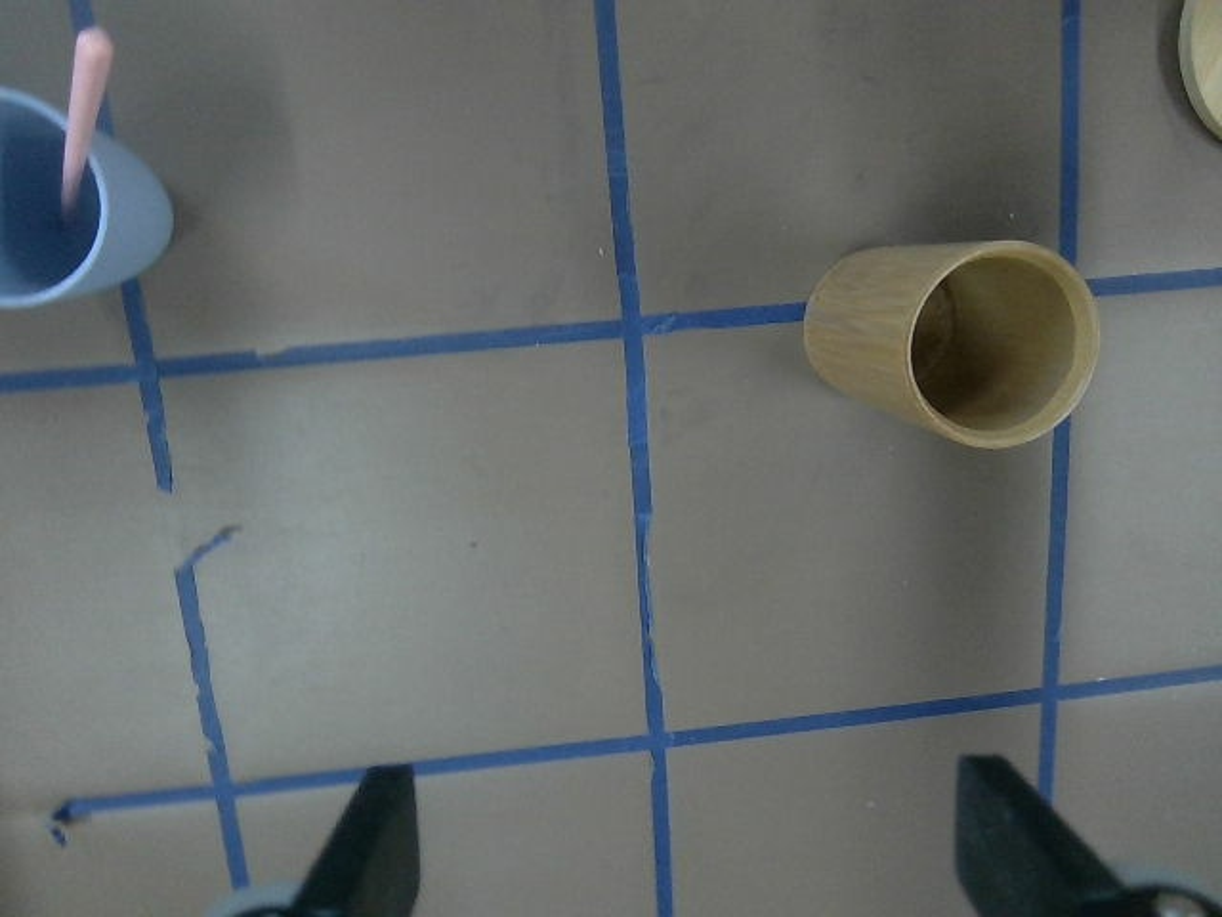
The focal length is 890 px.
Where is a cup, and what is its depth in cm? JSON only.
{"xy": [969, 339], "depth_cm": 44.2}
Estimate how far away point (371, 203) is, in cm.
43.6
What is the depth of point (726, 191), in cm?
45.0
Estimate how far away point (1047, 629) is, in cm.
52.2
